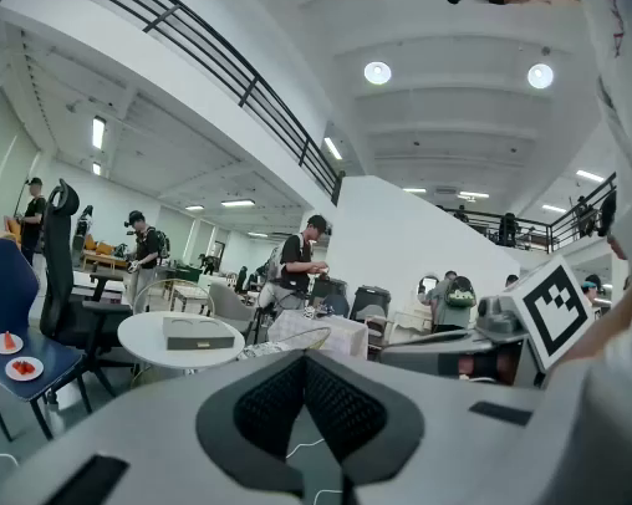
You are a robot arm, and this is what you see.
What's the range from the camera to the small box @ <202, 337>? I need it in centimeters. 53.0
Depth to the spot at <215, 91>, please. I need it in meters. 1.568
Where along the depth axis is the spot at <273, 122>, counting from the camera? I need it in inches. 104.7
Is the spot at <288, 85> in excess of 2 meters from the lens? Yes
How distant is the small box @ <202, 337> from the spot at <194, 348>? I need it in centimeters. 4.7
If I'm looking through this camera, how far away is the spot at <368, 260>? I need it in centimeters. 374.9
